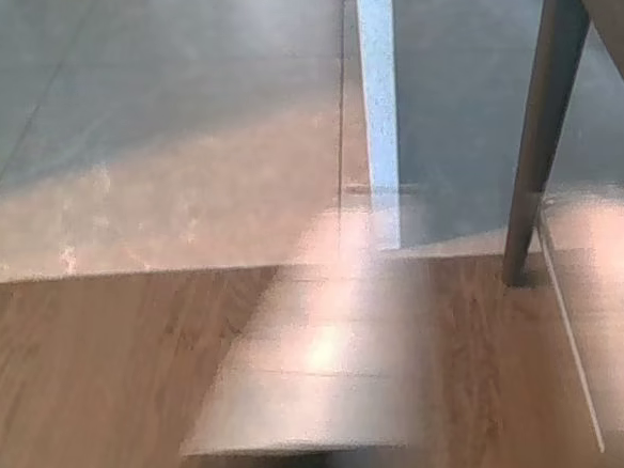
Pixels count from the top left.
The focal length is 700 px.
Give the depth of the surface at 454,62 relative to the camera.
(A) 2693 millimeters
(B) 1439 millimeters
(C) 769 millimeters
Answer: (B)
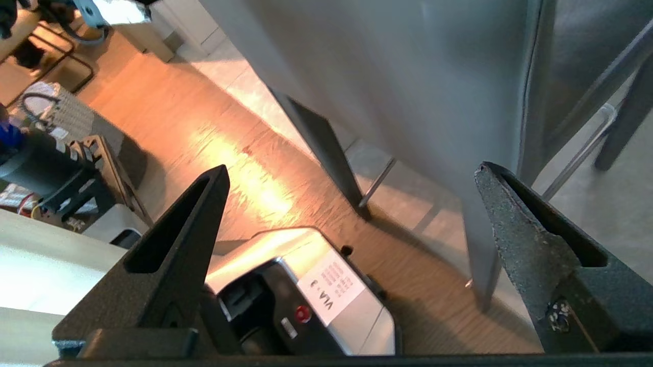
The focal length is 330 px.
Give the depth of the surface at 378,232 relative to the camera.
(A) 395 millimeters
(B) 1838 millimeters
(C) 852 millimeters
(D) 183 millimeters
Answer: (C)
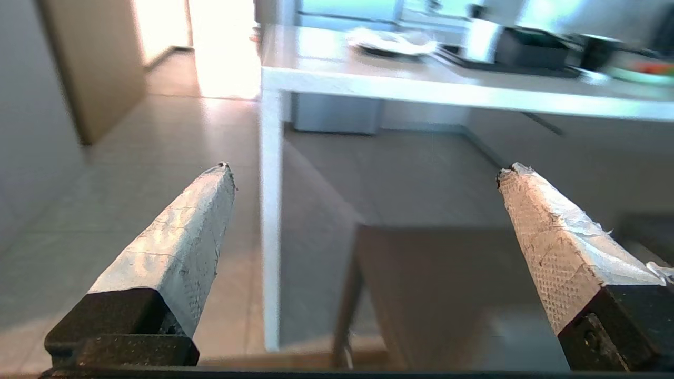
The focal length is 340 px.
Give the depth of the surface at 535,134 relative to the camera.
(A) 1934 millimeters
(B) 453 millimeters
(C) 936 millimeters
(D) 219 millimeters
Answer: (A)
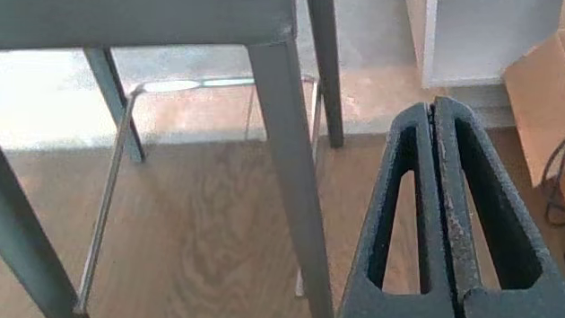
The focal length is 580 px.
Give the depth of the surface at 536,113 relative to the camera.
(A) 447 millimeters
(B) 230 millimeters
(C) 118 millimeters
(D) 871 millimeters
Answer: (D)
